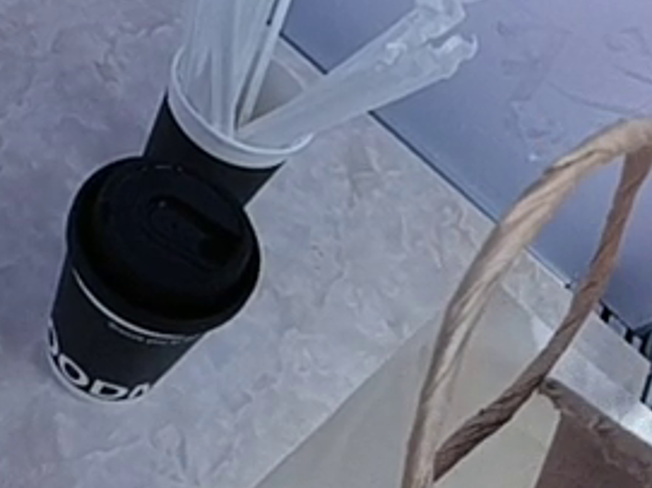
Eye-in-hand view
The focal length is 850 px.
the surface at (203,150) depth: 44.6 cm
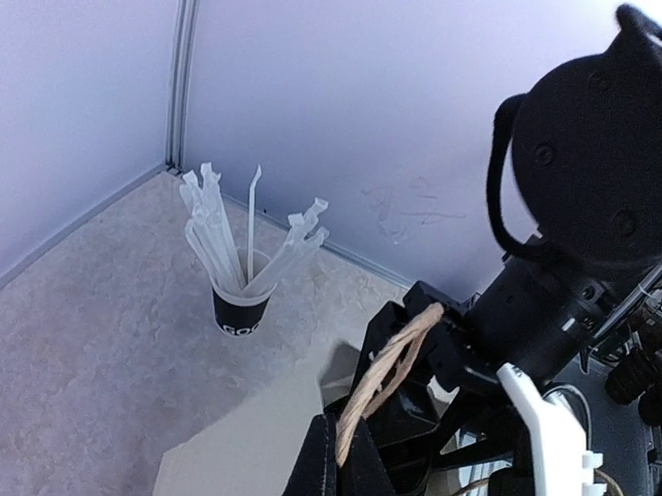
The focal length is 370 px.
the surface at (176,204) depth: 66.3 cm
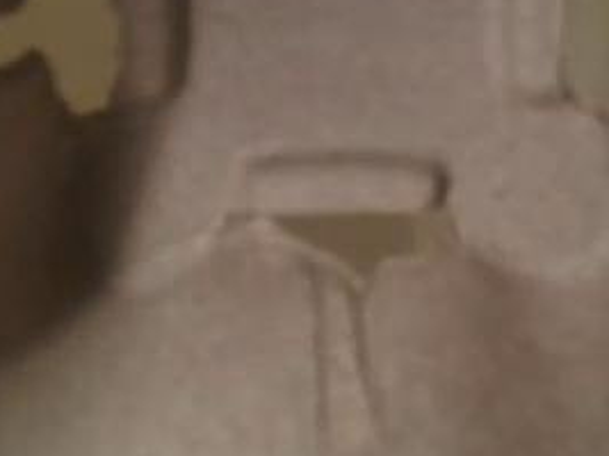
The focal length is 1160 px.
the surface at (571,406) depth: 9.4 cm
